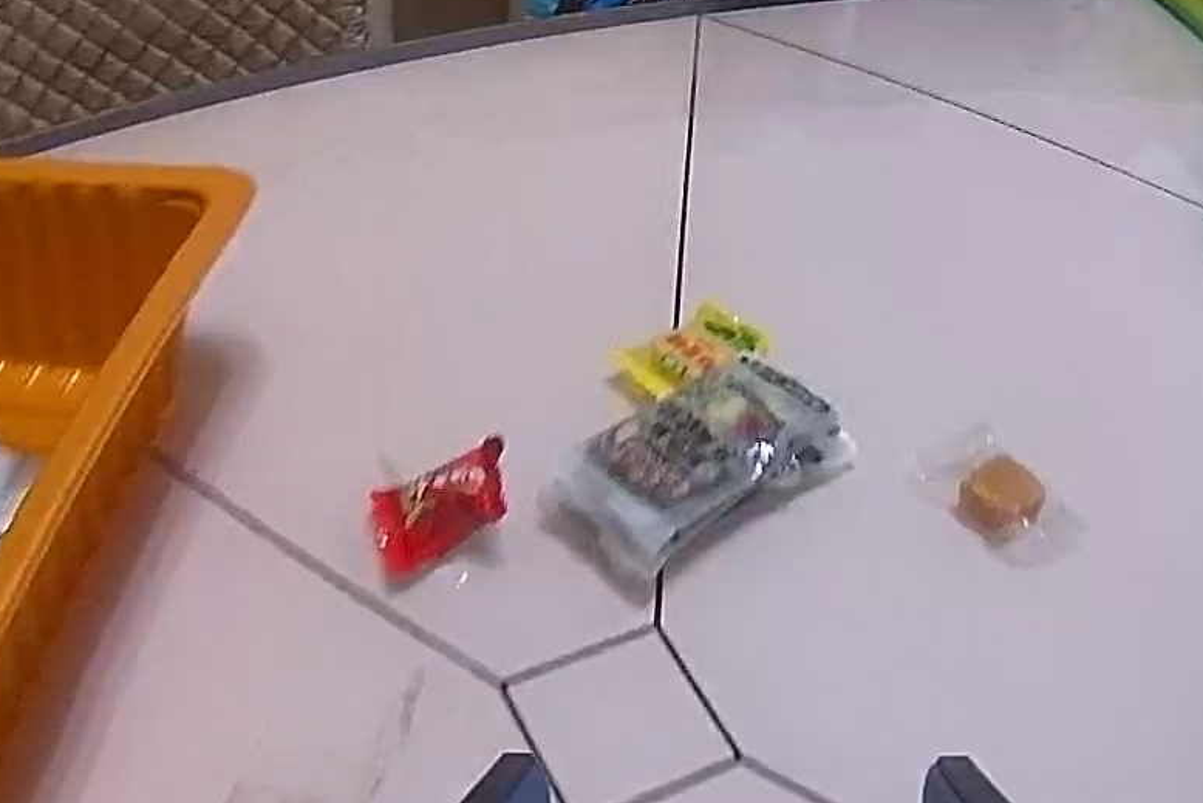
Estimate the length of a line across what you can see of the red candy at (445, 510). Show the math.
True span: about 3.9 cm
Opposite edges: (374, 544), (502, 485)
Span in the image = sqrt((502 - 374)^2 + (544 - 485)^2) = 141 px
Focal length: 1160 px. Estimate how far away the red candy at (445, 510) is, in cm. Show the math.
Distance = focal length * true span / span in the image = 1160 * 3.9 / 141 = 32.1 cm
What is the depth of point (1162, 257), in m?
0.461
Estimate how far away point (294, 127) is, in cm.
45.5
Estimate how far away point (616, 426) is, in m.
0.319
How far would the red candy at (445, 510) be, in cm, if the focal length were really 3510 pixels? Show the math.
Distance = focal length * true span / span in the image = 3510 * 3.9 / 141 = 97.1 cm
